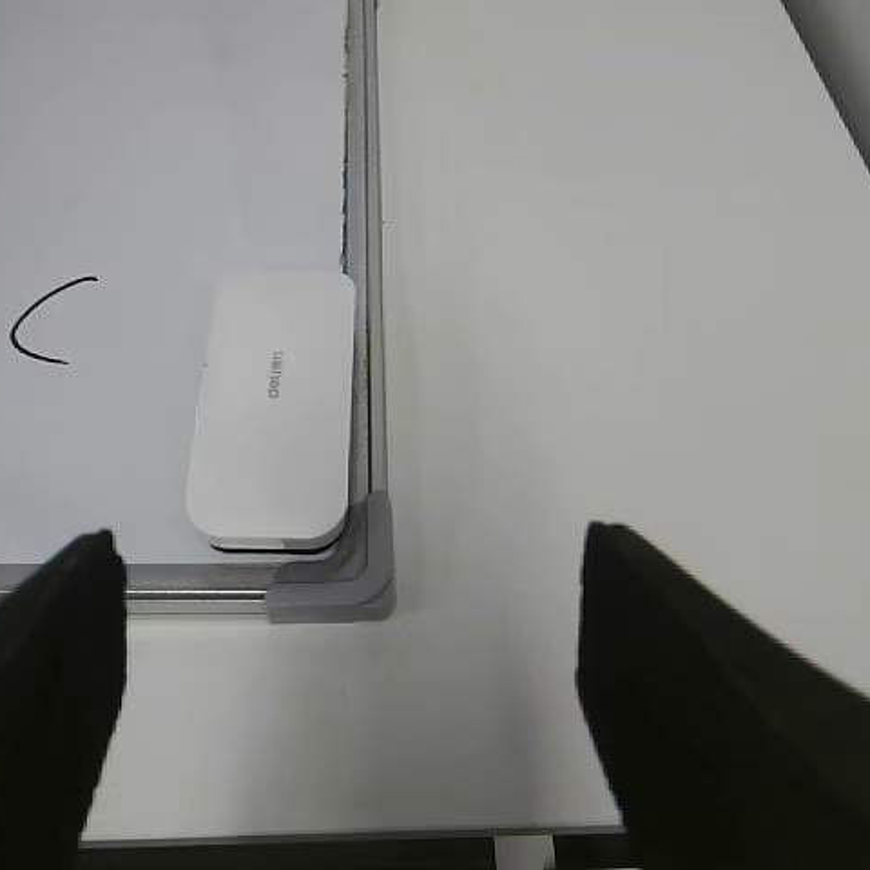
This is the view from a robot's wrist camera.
> Where in the image can you see the eraser?
(276, 405)
> At which pixel can you see the grey corner cap, and how far away, in centimeters?
(352, 577), 33.6 cm
